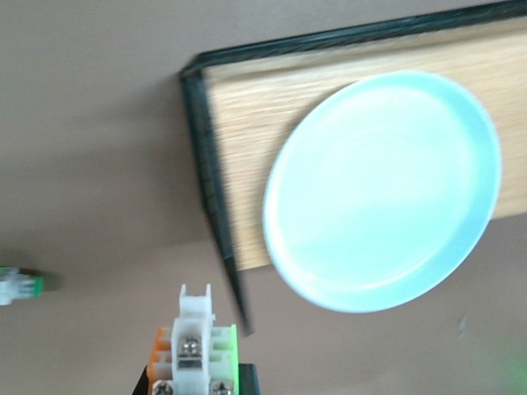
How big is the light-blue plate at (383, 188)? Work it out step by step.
Actual span ≈ 18.9 cm
Edges: (289, 284), (475, 98)
Apparent span = √((475 - 289)² + (284 - 98)²) = 263 px
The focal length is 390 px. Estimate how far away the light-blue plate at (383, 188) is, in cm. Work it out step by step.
Depth = focal length · actual span / apparent span = 390 · 18.9 / 263 = 28.0 cm
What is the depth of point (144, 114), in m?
0.406
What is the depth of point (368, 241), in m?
0.318
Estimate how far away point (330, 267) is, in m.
0.319
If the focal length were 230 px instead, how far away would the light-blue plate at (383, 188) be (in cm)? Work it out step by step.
Depth = focal length · actual span / apparent span = 230 · 18.9 / 263 = 16.5 cm
